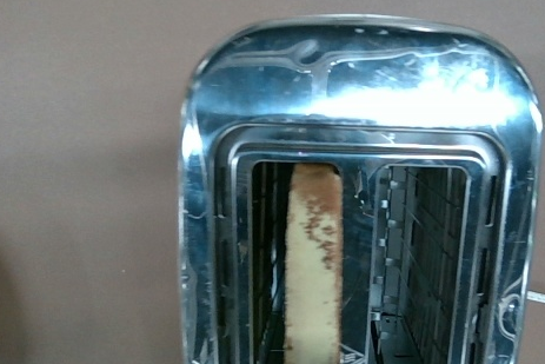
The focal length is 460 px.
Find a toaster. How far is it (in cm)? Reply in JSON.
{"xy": [412, 119], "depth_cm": 17.8}
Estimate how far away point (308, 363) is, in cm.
17.4
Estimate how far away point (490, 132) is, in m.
0.180
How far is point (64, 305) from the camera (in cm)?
39.1
